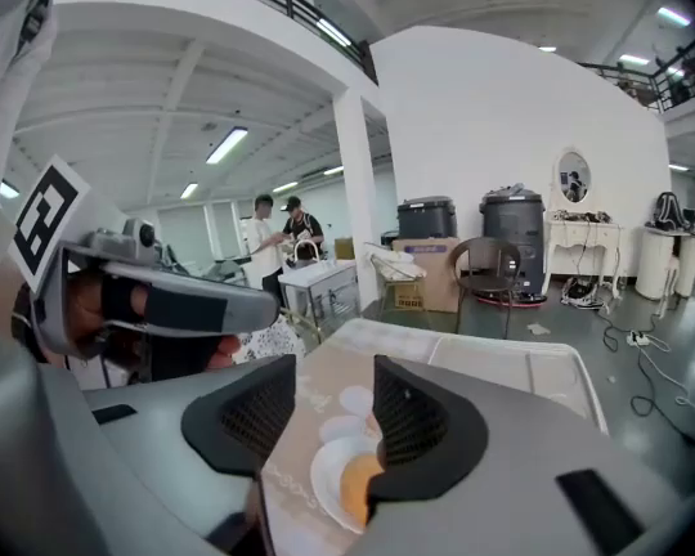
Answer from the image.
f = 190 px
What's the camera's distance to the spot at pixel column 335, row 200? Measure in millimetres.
About 5486 mm

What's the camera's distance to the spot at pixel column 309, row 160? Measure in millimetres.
About 4018 mm

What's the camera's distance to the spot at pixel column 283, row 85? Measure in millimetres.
About 1423 mm

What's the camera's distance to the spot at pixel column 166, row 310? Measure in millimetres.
About 76 mm

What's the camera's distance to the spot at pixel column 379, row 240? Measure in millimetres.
About 2014 mm

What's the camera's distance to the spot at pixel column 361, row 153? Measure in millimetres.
About 1643 mm

